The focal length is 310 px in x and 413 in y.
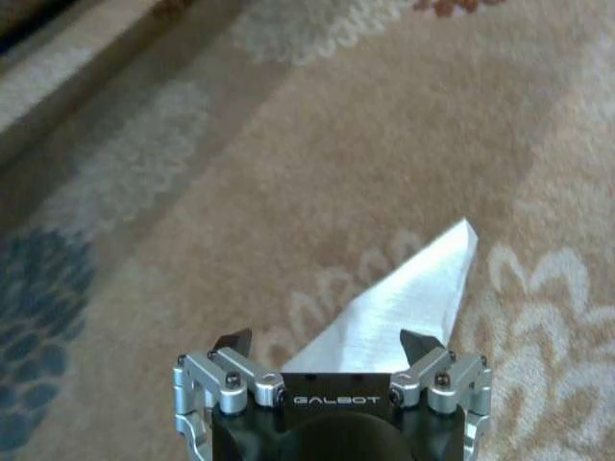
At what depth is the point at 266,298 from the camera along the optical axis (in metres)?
0.362

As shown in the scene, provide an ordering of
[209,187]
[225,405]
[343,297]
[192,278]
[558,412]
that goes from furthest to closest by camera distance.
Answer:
[209,187], [192,278], [343,297], [558,412], [225,405]

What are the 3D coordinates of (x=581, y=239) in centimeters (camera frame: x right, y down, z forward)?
(26.2, 0.4, 29.8)

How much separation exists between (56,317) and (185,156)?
262 millimetres

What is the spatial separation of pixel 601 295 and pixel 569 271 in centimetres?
2.6

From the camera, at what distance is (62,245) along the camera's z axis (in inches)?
20.46

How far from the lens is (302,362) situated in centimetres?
31.0

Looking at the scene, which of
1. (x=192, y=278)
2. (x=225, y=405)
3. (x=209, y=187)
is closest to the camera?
(x=225, y=405)

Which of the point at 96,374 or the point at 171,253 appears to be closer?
the point at 96,374

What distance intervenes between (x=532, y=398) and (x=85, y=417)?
45.5 cm

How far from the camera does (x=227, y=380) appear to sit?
0.138 m

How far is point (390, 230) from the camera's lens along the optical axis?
0.360 m

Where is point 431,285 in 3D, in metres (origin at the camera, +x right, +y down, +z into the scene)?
(0.117, 0.037, 0.298)

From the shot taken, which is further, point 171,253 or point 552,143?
point 171,253

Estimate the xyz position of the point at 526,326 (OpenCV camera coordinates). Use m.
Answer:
(0.193, 0.062, 0.275)

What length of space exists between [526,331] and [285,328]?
22.8 centimetres

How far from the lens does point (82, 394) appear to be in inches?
14.53

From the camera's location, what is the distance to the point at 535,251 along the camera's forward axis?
304 millimetres

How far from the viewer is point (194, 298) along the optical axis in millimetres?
391

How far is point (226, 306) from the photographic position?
0.372 m

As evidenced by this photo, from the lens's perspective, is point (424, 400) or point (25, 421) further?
point (25, 421)

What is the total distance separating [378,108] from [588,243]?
0.280 meters

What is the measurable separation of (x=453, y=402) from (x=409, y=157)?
308mm
